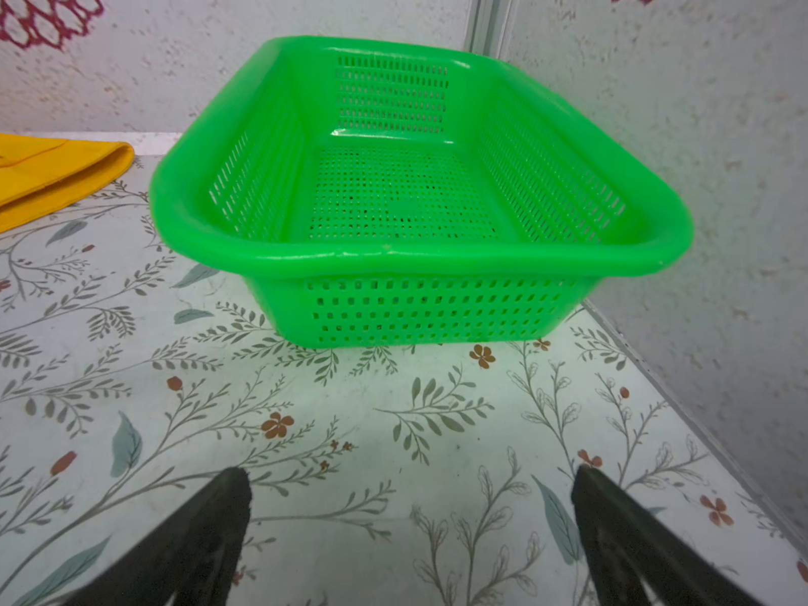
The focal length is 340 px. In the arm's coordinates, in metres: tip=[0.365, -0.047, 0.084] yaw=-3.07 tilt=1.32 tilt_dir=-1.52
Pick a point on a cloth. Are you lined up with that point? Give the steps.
Cloth: at (17, 167)
Where the gripper would land if it went straight down: (400, 564)
Error right in the image ≈ -0.340 m
Error up in the image ≈ 0.247 m
Image right, in the arm's axes = (cos(yaw), sin(yaw)) = (cos(-3.07), sin(-3.07)) = (-0.997, -0.072)
Image up, in the arm's axes = (-sin(yaw), cos(yaw)) = (0.072, -0.997)
Move = error right × image right + error up × image up = -0.340 × (-0.997, -0.072) + 0.247 × (0.072, -0.997) = (0.357, -0.222) m
New position = tip + move = (0.365, -0.047) + (0.357, -0.222) = (0.722, -0.269) m
Length of the move = √(0.357² + (-0.222)²) = 0.420 m
Lined up (within 0.02 m)? 0.420 ≥ 0.02, so no
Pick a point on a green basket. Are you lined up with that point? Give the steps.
Green basket: at (411, 198)
Where the gripper would land if it went straight down: (400, 564)
Error right in the image ≈ 0.001 m
Error up in the image ≈ 0.284 m
Image right, in the arm's axes = (cos(yaw), sin(yaw)) = (cos(-3.07), sin(-3.07)) = (-0.997, -0.072)
Image up, in the arm's axes = (-sin(yaw), cos(yaw)) = (0.072, -0.997)
Move = error right × image right + error up × image up = 0.001 × (-0.997, -0.072) + 0.284 × (0.072, -0.997) = (0.019, -0.283) m
New position = tip + move = (0.365, -0.047) + (0.019, -0.283) = (0.384, -0.330) m
Length of the move = √(0.019² + (-0.283)²) = 0.284 m
Lined up (within 0.02 m)? 0.284 ≥ 0.02, so no
